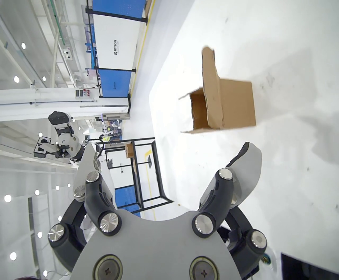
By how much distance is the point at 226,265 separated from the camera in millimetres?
48

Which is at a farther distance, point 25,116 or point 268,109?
point 25,116

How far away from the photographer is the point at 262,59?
0.195 m

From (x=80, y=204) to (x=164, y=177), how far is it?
0.616 m

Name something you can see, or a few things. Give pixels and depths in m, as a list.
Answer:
- carton (233,103): 0.202 m

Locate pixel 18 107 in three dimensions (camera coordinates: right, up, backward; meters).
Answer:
(-3.046, 0.623, -2.576)

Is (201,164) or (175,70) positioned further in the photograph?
(175,70)

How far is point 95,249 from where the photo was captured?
5.2cm

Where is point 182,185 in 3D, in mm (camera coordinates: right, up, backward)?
(83, -195, -493)

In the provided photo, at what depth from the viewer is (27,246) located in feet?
10.267

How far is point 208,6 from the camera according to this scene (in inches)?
11.26

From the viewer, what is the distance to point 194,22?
1.127ft

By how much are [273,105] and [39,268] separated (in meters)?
6.116

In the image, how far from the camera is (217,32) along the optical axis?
27.3 centimetres

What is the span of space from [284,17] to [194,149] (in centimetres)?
33.8

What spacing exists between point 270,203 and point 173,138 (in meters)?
0.379

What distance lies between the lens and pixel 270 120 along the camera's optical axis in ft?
0.634

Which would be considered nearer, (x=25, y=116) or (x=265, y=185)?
(x=265, y=185)
